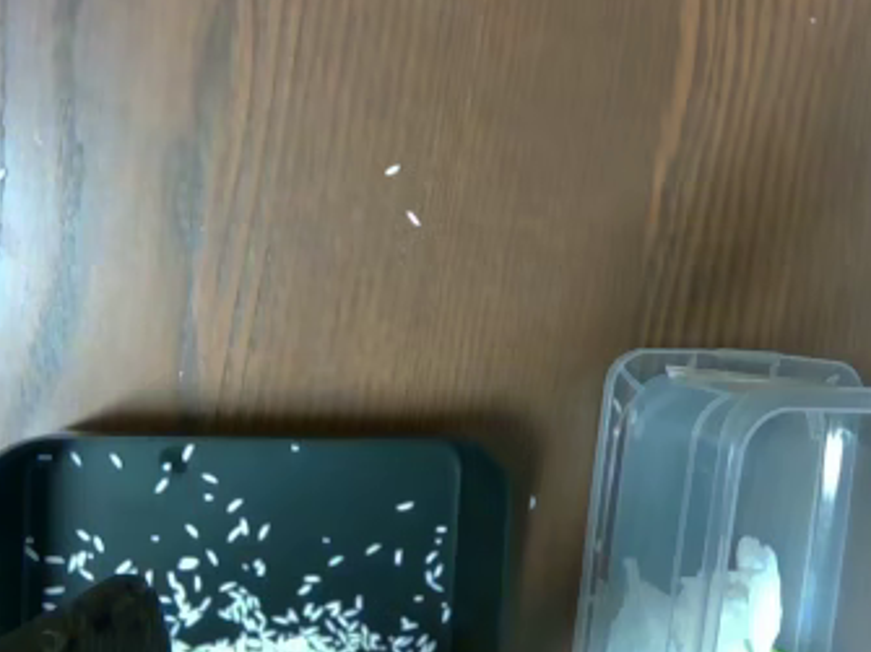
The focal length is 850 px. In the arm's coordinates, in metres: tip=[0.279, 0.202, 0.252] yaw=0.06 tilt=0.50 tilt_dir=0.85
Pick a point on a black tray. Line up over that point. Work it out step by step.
Black tray: at (321, 487)
Where the gripper would land: (291, 333)
Offset right in the picture ≈ 0.010 m
Offset up in the picture ≈ -0.064 m
Picture right, in the arm's axes = (cos(yaw), sin(yaw)) = (cos(0.06), sin(0.06)) = (0.998, 0.060)
Picture up, in the arm's axes = (-sin(yaw), cos(yaw)) = (-0.060, 0.998)
Move = offset right × picture right + offset up × picture up = 0.010 × (0.998, 0.060) + (-0.064) × (-0.060, 0.998) = (0.014, -0.063) m
New position = tip + move = (0.279, 0.202) + (0.014, -0.063) = (0.293, 0.139) m
Length of the move = √(0.014² + (-0.063)²) = 0.065 m
Lined up already (within 0.02 m)? 0.065 ≥ 0.02, so no
